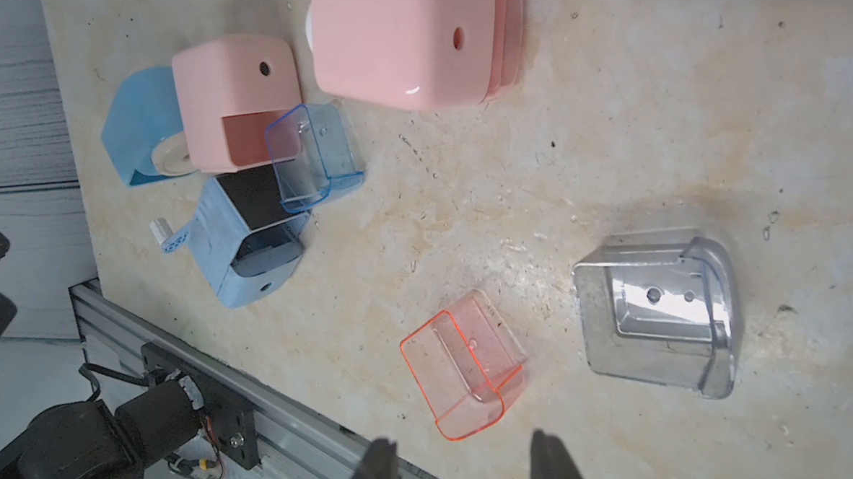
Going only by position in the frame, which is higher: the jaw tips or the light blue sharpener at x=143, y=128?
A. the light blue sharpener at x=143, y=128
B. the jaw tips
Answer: A.
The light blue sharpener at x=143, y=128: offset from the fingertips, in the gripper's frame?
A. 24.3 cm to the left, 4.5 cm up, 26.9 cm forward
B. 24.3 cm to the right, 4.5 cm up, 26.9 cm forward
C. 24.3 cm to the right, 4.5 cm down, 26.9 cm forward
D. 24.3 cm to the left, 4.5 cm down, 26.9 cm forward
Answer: D.
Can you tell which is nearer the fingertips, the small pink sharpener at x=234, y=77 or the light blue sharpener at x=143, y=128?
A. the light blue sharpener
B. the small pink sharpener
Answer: B.
